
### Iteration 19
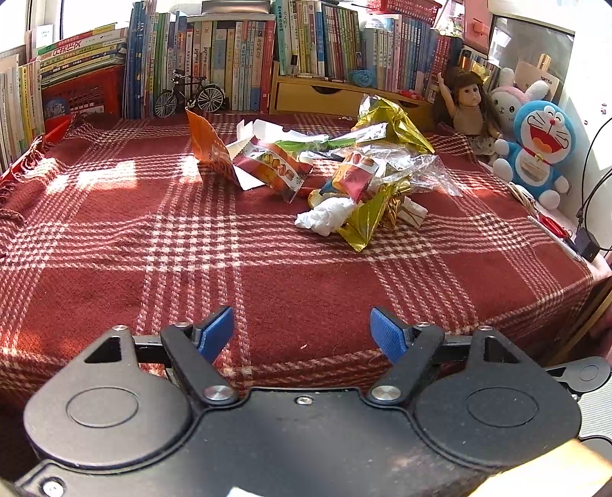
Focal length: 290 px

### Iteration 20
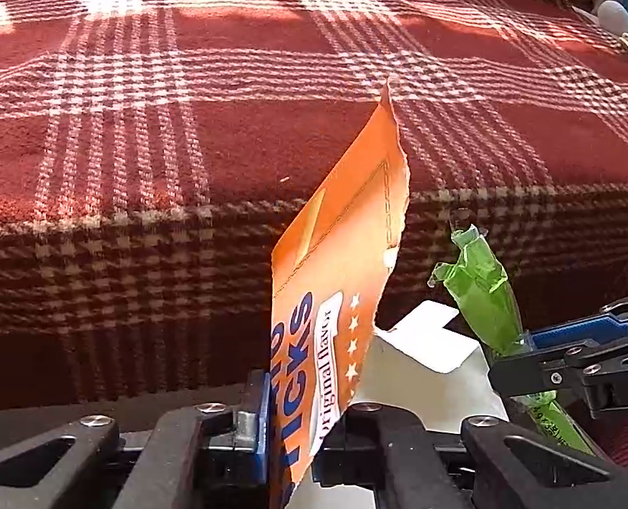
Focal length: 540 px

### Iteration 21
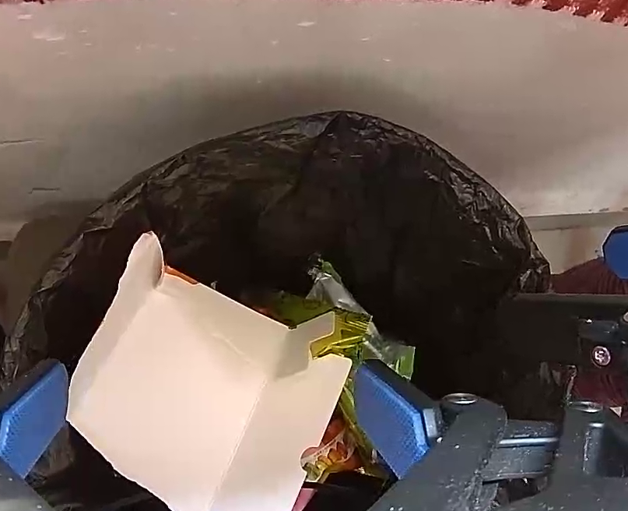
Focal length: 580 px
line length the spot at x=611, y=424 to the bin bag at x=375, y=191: 0.225 m.
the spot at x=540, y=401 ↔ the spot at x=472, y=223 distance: 0.103 m.
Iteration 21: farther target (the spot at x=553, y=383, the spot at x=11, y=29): The spot at x=553, y=383.
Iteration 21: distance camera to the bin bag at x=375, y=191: 0.304 m.
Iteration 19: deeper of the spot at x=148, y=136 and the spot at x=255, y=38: The spot at x=255, y=38.
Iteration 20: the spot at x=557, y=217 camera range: 0.313 m.
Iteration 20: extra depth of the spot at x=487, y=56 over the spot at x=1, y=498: 0.375 m.
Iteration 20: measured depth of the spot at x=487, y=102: 0.359 m.
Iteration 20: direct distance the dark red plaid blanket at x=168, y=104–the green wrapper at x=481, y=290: 0.202 m.
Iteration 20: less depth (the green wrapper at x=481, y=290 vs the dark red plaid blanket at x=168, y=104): The green wrapper.
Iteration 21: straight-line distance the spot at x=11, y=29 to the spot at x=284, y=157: 0.139 m.
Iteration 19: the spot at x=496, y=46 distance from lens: 0.717 m.
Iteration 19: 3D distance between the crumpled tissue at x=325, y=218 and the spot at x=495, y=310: 0.200 m.
